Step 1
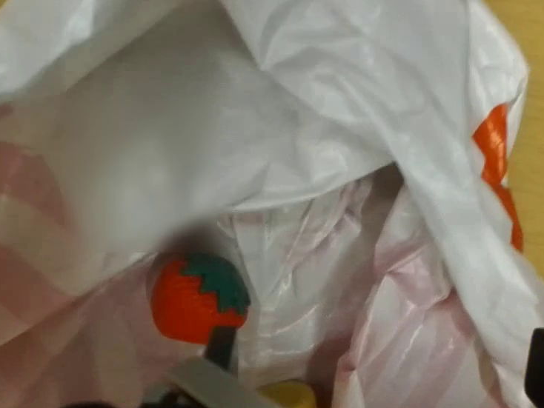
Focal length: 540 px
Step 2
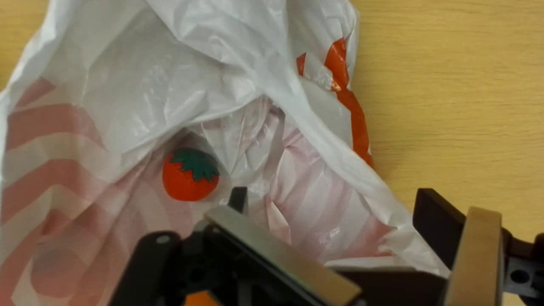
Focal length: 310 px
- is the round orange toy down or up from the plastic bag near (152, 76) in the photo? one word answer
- Down
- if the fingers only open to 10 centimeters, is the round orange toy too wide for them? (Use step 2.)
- No
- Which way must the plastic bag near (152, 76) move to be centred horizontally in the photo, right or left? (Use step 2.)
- Right
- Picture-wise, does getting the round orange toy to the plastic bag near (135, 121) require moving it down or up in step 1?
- Up
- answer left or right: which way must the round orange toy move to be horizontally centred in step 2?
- Right
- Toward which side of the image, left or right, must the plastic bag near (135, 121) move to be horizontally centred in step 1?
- Right
